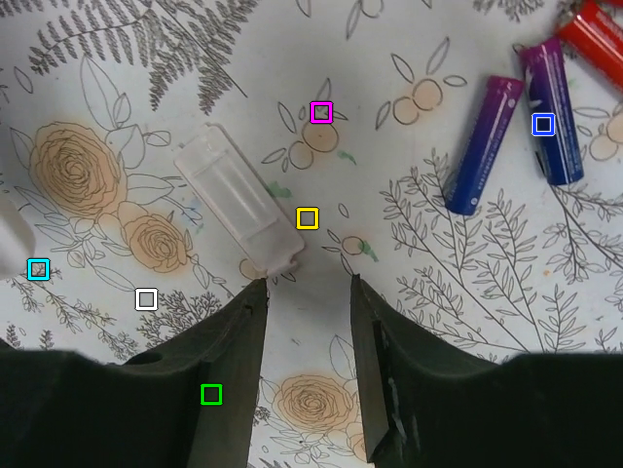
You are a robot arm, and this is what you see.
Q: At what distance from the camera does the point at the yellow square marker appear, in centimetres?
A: 14.5
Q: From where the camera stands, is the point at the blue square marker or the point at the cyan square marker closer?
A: point at the blue square marker
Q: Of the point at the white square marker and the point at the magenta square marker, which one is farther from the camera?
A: point at the white square marker
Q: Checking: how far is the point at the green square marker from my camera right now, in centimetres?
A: 6.9
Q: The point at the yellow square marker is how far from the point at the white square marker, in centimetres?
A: 8.6
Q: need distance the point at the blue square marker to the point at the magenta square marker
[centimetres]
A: 6.8
